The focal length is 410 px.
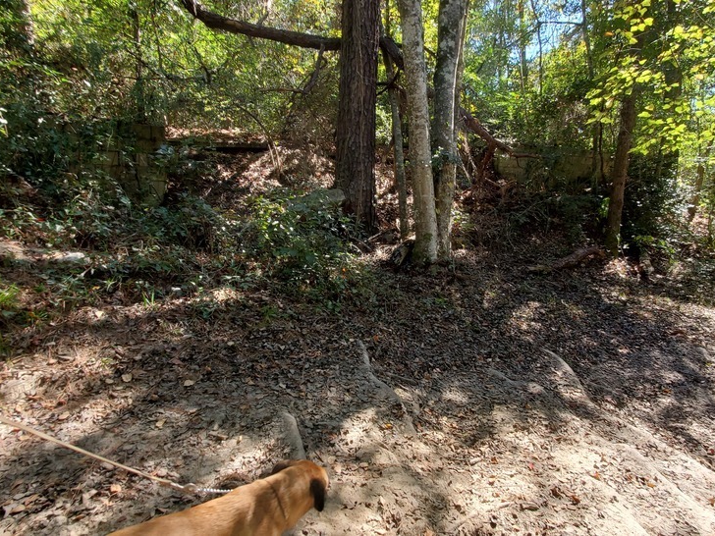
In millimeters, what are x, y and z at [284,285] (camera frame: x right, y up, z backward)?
(-819, -200, -4853)

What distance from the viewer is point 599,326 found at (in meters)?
5.92

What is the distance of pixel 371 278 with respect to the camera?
18.7 ft

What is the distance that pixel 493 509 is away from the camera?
8.21 ft

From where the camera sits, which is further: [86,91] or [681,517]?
[86,91]

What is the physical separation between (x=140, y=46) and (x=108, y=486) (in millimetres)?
6261

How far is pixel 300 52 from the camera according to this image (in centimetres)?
893

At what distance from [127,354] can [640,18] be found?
9017mm

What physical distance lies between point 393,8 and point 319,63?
4.91 meters

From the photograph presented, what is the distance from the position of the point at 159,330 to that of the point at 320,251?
211 centimetres

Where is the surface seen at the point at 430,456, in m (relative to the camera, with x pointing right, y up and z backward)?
(0.54, -1.35, -2.93)

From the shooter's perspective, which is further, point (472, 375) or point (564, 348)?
point (564, 348)

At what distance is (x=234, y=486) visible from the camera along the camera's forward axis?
2.40 m

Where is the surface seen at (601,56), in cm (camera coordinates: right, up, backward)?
(458, 395, -744)

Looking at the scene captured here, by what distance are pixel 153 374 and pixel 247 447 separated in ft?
3.49

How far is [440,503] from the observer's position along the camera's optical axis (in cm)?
253

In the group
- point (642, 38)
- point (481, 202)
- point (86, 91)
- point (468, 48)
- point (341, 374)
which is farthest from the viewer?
point (468, 48)

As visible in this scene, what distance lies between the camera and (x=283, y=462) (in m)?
2.20

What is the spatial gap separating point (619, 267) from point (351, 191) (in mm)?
5854

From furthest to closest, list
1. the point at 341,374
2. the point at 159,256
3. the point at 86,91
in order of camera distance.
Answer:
1. the point at 86,91
2. the point at 159,256
3. the point at 341,374

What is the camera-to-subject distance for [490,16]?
44.8 ft

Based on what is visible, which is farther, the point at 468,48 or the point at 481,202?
the point at 468,48

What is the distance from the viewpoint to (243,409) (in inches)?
119
